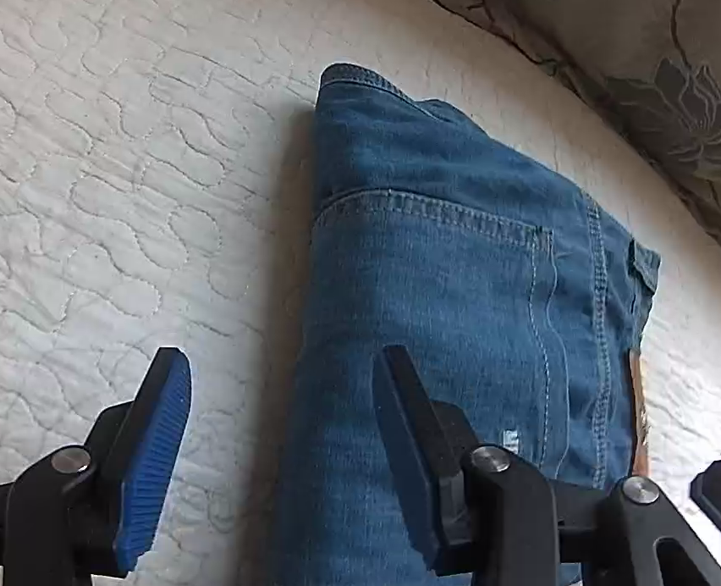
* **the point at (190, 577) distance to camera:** 157 mm.
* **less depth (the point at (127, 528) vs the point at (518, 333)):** The point at (127, 528).
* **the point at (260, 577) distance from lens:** 171 mm.
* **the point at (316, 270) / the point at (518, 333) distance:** 79 mm.
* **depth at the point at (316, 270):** 184 mm.
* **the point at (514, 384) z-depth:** 180 mm.
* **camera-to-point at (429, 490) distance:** 76 mm.
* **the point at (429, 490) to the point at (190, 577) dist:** 127 mm.
